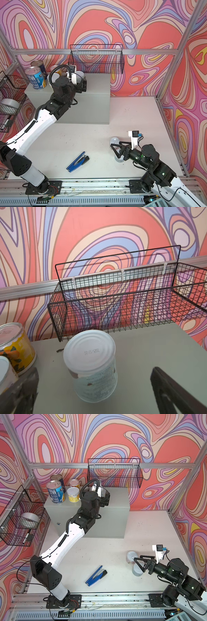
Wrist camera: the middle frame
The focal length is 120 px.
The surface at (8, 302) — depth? 37.1 centimetres.
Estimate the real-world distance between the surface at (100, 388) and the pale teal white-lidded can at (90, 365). 3.7 centimetres.
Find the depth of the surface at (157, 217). 35.3 centimetres.
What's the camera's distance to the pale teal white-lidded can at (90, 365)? 14.5 centimetres.
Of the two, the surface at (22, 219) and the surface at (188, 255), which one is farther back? The surface at (188, 255).
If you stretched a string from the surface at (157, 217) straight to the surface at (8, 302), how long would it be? 53.9 centimetres.
